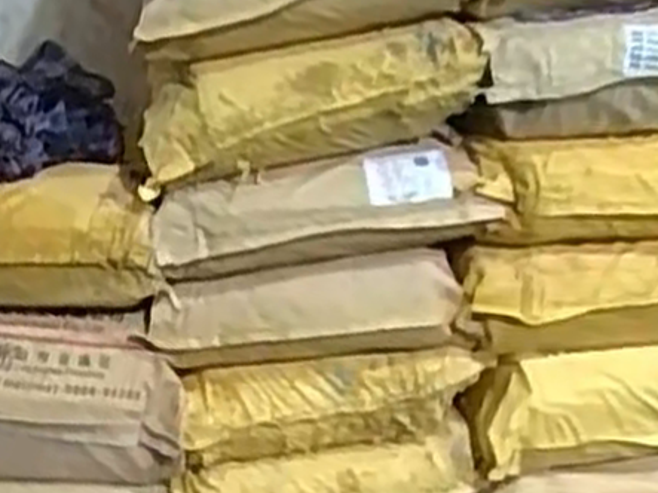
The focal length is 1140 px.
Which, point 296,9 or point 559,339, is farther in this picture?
point 559,339

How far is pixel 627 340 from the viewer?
1.487 m

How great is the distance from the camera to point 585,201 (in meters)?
1.420

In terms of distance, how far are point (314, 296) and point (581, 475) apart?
420 millimetres

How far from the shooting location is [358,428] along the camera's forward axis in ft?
4.768

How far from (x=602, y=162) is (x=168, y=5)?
572 millimetres

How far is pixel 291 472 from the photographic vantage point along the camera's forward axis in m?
1.455

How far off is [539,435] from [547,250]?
0.233m

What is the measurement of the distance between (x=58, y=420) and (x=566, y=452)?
2.111ft

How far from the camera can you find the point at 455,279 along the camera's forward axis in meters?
1.457

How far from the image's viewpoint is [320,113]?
1.316 metres

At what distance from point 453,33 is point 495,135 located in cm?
14.9

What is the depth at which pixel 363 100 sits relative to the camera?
1330mm

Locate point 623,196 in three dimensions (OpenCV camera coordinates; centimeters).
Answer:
(35.5, -6.0, 142.1)

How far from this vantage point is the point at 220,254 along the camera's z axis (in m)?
1.380

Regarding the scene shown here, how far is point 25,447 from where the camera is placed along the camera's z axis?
55.06 inches

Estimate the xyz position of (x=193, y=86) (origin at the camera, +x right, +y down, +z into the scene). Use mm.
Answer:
(-154, -182, 1291)

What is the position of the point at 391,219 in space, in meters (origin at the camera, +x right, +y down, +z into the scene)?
(0.076, -0.034, 1.407)

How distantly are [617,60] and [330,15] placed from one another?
0.345 meters

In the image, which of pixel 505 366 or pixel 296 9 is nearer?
pixel 296 9
